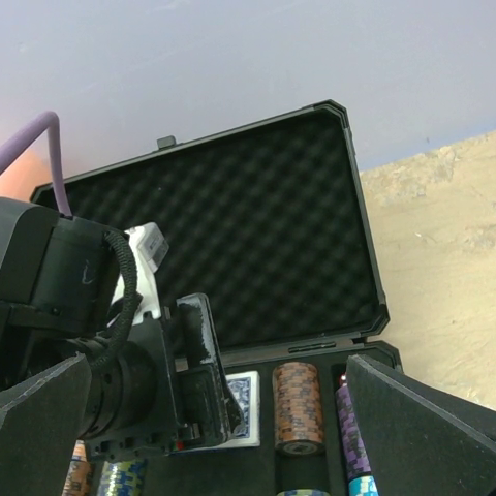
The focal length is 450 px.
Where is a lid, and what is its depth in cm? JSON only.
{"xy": [248, 193], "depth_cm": 43.3}
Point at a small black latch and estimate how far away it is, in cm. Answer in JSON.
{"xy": [166, 142], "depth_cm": 43.1}
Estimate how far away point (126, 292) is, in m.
0.23
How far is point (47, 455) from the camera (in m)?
0.11
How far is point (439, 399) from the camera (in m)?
0.10
